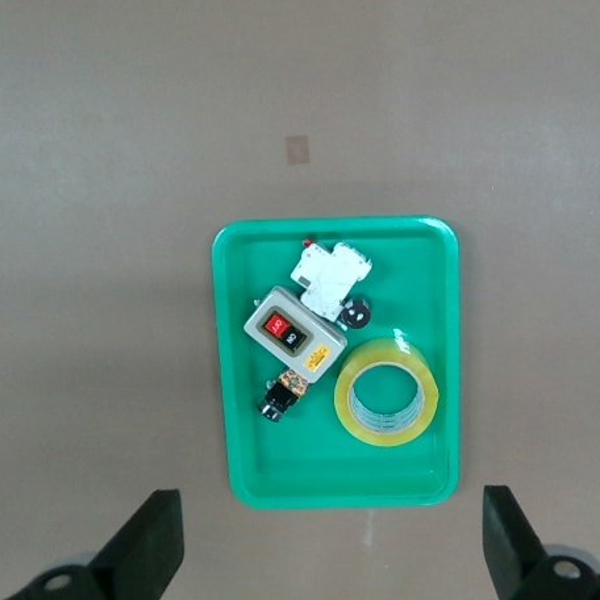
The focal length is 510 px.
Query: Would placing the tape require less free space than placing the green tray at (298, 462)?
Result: yes
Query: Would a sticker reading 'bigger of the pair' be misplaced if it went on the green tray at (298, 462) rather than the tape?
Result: no
